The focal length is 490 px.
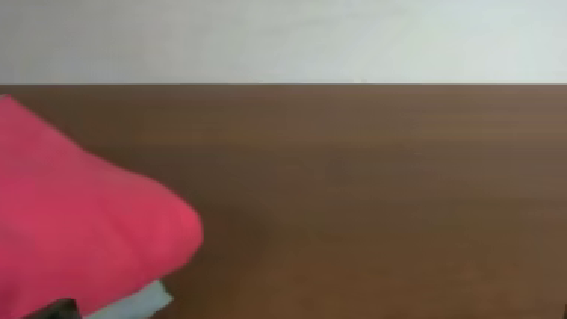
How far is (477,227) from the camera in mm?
384

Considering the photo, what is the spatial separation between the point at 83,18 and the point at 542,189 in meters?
0.529

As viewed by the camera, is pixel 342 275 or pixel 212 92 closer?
pixel 342 275

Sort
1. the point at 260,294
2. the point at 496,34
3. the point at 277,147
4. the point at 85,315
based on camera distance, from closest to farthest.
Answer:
the point at 85,315 → the point at 260,294 → the point at 277,147 → the point at 496,34

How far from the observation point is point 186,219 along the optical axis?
27.8 centimetres

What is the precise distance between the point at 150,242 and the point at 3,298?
0.072 meters

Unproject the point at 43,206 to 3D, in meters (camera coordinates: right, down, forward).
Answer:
(-0.110, 0.021, 0.237)

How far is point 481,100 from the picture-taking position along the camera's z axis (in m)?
0.584

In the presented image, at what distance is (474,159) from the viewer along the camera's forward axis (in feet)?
1.547

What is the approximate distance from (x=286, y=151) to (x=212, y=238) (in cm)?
13.8

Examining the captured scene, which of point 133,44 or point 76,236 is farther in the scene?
point 133,44

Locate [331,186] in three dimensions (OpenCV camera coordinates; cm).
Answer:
(4.4, 2.4, 43.4)

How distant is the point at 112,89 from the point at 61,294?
0.428 m

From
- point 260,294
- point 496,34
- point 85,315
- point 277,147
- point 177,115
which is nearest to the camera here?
point 85,315

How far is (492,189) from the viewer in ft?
1.399

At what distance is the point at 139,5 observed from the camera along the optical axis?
580mm

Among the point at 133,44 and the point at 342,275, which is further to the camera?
the point at 133,44

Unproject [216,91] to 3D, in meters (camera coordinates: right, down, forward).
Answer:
(-0.079, -0.083, 0.605)

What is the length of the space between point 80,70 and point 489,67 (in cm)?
51.5

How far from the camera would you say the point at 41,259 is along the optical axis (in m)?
0.217

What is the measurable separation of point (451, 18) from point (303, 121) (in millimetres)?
232

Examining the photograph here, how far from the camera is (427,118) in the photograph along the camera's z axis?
1.788 feet

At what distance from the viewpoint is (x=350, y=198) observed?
41.8 centimetres
